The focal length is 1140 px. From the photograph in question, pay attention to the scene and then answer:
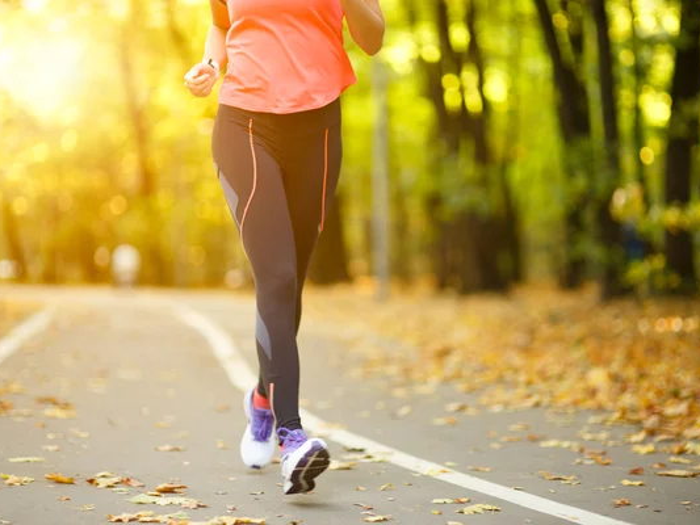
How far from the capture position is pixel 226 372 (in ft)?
31.9

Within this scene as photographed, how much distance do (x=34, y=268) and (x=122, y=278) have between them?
45.5 m

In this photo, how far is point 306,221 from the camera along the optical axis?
4.69 meters

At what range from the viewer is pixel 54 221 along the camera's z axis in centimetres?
5883

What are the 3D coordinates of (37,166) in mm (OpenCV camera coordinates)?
(-11285, -3485, 41223)

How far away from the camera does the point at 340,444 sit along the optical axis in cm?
599

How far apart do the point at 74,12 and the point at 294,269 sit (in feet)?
59.9

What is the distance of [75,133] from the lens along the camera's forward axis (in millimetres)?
42947

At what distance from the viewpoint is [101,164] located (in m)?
51.8

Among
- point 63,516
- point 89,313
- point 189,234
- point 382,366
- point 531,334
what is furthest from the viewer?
point 189,234

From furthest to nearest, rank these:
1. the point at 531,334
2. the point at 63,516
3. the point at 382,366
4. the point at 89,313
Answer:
the point at 89,313 > the point at 531,334 > the point at 382,366 > the point at 63,516

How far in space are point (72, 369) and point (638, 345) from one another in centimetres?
581

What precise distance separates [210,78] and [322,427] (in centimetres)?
267

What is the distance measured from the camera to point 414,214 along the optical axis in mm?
52985

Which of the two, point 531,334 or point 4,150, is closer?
point 531,334

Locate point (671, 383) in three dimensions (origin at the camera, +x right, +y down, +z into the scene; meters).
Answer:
(2.46, 0.93, 8.76)

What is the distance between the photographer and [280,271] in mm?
4534

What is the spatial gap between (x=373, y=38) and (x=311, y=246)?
34.8 inches

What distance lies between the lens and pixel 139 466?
5183mm

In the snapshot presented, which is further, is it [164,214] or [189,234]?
[189,234]

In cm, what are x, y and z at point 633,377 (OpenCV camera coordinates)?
(229, 93, 924)

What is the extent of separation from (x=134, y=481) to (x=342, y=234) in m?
28.8

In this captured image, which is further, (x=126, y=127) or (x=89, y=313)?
(x=126, y=127)
